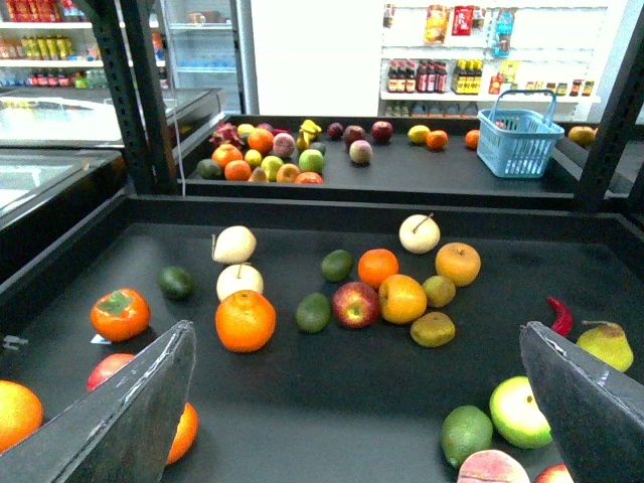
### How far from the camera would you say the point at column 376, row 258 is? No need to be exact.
approx. 31 in

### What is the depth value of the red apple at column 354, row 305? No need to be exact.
approx. 27 in

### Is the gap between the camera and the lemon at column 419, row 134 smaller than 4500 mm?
yes

